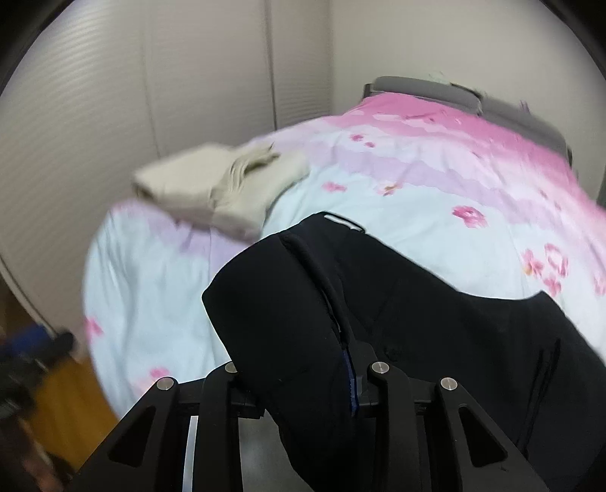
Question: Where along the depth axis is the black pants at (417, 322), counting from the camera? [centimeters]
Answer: Approximately 17.9 centimetres.

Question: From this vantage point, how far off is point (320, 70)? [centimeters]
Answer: Approximately 160.1 centimetres.

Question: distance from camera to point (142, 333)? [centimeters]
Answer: Approximately 21.1 centimetres.

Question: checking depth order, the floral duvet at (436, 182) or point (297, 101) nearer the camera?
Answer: The floral duvet at (436, 182).

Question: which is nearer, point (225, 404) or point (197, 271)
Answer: Point (225, 404).

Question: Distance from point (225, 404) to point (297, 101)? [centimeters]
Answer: Approximately 198.4 centimetres.

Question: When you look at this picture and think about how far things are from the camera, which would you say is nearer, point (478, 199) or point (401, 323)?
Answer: Point (401, 323).

